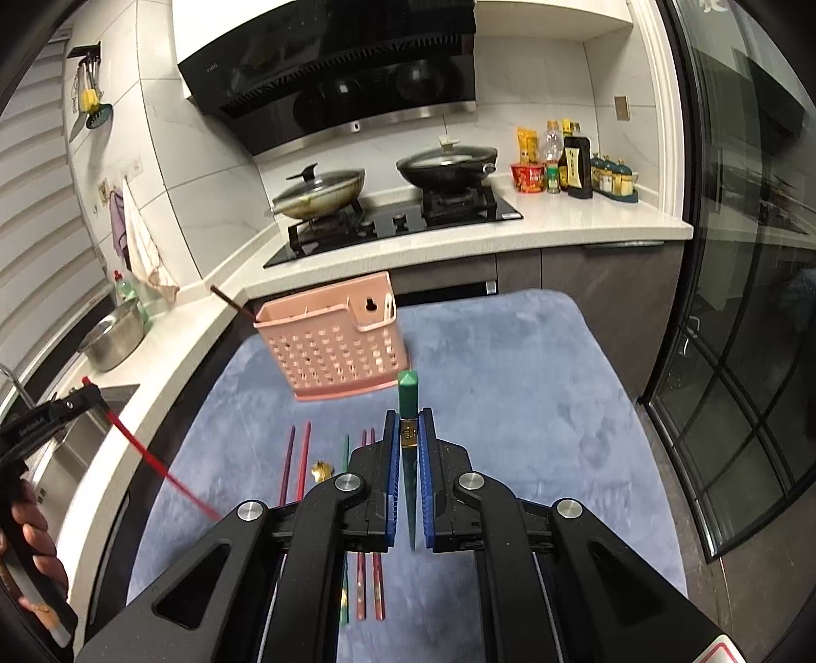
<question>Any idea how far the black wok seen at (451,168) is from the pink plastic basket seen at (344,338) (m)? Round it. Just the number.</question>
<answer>0.63</answer>
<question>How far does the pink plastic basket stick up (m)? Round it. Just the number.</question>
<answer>0.14</answer>
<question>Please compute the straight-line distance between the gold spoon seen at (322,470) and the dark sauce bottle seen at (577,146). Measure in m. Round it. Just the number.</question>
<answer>1.09</answer>
